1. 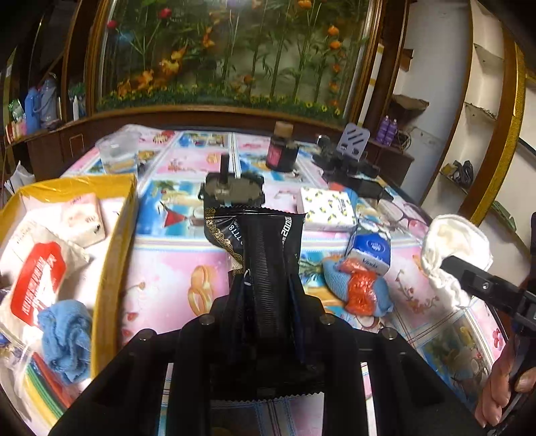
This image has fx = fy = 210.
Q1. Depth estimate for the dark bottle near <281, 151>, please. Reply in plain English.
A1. Somewhere near 363 millimetres.

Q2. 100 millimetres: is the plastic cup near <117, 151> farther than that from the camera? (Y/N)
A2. Y

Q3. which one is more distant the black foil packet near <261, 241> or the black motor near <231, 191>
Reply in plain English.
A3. The black motor sits farther back.

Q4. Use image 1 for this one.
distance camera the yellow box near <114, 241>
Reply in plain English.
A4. Depth: 137 millimetres.

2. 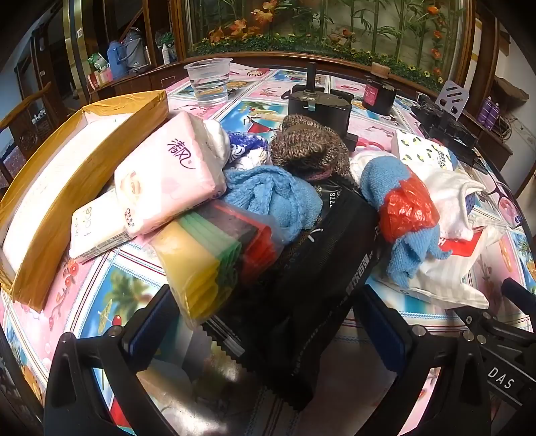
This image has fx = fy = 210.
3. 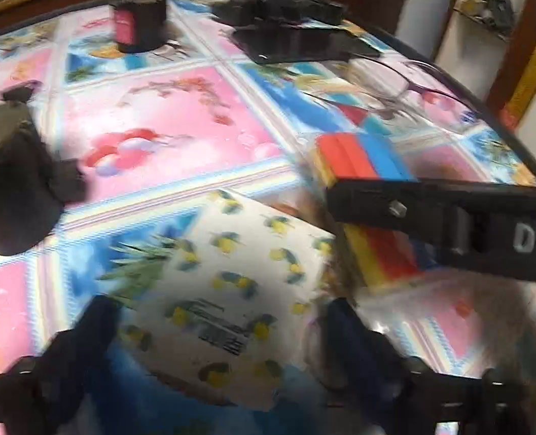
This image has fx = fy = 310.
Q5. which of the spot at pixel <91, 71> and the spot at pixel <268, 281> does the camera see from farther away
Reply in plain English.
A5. It's the spot at pixel <91, 71>.

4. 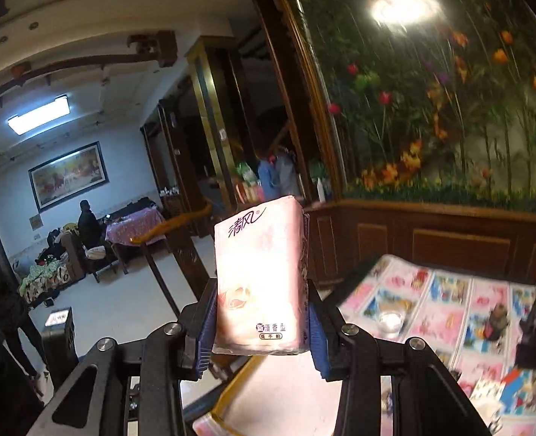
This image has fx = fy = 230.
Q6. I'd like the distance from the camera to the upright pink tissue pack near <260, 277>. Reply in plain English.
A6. 99 millimetres, roughly.

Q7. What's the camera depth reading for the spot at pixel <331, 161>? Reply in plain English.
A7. I'd say 1548 millimetres.

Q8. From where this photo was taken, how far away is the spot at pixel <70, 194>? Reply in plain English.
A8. About 3598 millimetres from the camera.

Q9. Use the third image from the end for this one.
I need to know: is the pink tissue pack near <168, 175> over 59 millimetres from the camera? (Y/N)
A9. Y

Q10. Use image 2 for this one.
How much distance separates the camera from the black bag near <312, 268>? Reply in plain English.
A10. It's roughly 88 millimetres from the lens.

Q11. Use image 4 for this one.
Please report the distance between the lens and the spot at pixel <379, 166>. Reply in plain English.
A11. Somewhere near 1350 millimetres.

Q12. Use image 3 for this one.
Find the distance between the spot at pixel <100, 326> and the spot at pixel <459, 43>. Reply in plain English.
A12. About 1435 millimetres, straight-line.

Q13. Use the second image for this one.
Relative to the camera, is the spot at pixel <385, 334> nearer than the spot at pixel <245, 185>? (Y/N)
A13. Y

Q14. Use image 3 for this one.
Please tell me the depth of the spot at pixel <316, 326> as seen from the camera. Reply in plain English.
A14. The camera is 125 millimetres from the spot at pixel <316, 326>.

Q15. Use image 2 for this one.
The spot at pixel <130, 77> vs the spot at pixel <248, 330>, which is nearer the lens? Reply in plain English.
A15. Looks like the spot at pixel <248, 330>.

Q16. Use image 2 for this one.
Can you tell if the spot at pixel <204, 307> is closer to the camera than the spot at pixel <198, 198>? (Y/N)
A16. Y

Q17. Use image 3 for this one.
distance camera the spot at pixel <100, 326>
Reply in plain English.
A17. Approximately 91 millimetres.

